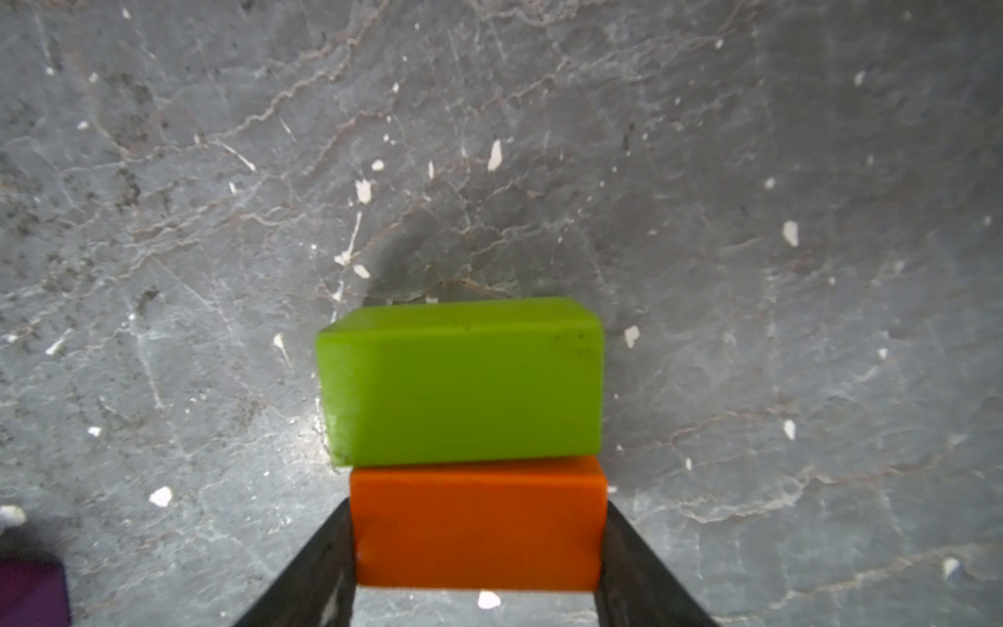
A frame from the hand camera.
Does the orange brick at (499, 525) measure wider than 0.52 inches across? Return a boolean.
true
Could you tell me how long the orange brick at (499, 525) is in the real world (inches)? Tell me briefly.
The estimate for the length of the orange brick at (499, 525) is 2.3 inches.
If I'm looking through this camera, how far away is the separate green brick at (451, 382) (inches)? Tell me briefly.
The camera is separated from the separate green brick at (451, 382) by 3.0 inches.
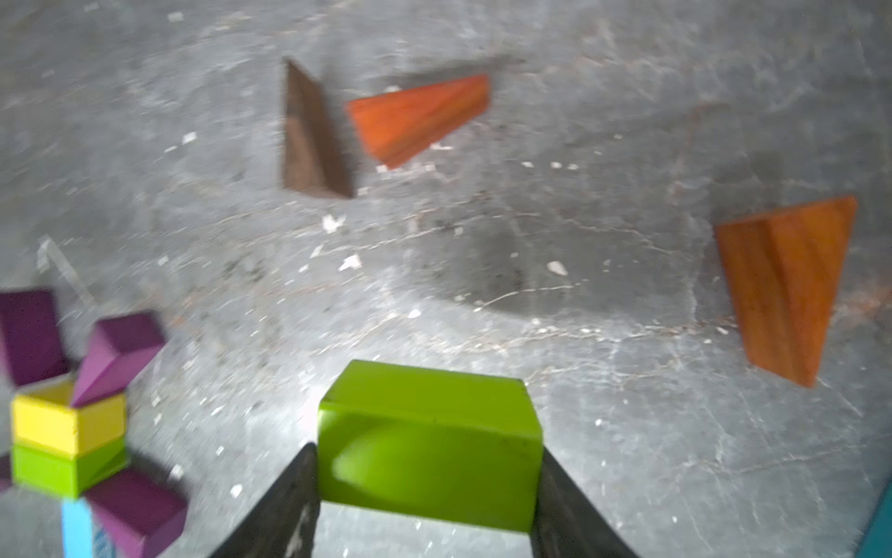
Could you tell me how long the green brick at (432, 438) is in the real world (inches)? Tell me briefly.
The estimate for the length of the green brick at (432, 438) is 2.4 inches.
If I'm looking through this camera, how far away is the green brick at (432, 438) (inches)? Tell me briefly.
The camera is separated from the green brick at (432, 438) by 3.4 inches.
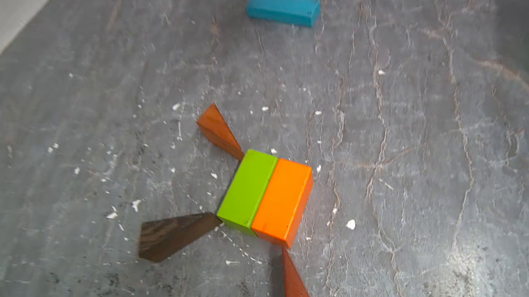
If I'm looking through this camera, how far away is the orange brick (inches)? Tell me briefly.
The camera is separated from the orange brick by 8.2 inches.
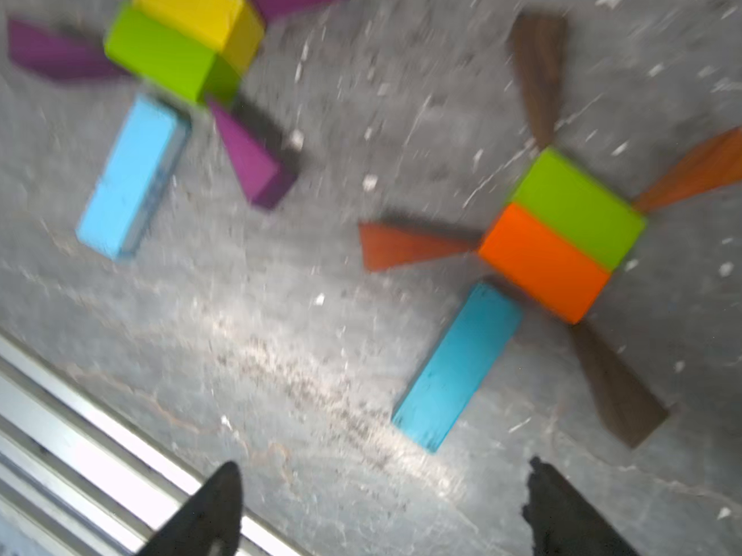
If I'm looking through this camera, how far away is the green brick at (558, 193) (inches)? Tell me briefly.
The camera is separated from the green brick at (558, 193) by 7.5 inches.
